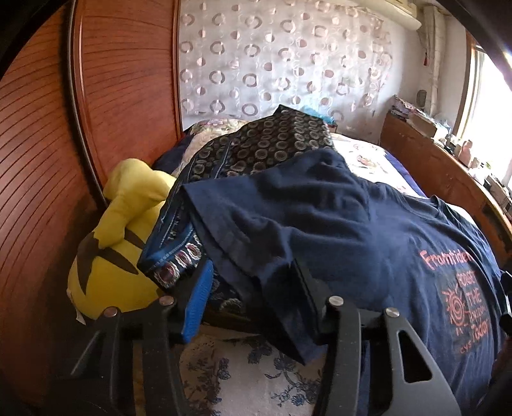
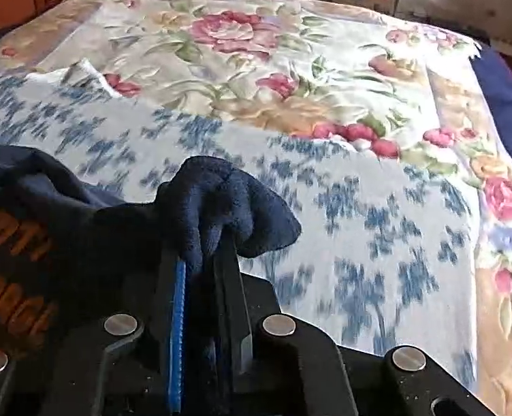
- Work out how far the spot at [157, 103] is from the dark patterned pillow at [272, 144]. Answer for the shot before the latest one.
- 782 millimetres
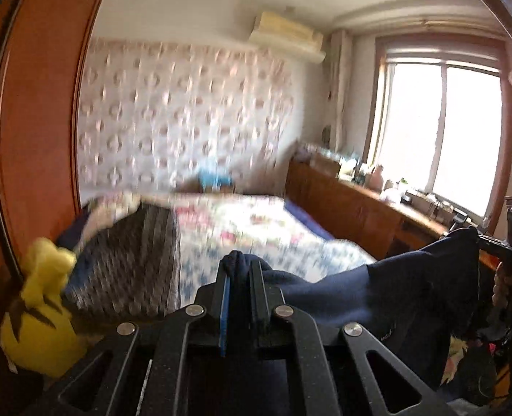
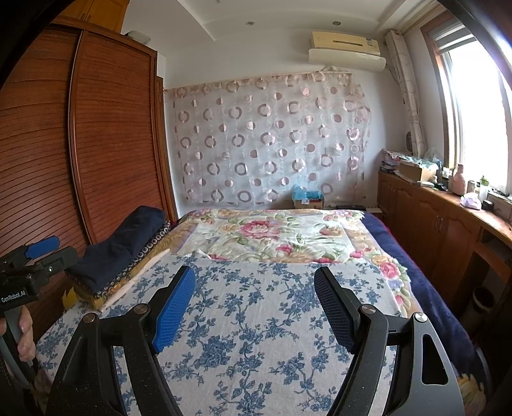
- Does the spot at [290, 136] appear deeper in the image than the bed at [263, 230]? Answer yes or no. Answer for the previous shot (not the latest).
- Yes
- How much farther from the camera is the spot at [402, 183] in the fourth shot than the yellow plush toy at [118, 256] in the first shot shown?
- 1181 millimetres
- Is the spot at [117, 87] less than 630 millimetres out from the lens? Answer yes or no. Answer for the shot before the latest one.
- No
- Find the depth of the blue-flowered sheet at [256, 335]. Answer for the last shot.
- 268 millimetres
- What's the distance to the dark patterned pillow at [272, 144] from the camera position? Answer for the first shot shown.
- 240 millimetres
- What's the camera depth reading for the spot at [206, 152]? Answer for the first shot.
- 256 millimetres
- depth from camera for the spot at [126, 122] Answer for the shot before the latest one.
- 1707 millimetres
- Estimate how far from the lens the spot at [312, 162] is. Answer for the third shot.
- 2272 millimetres
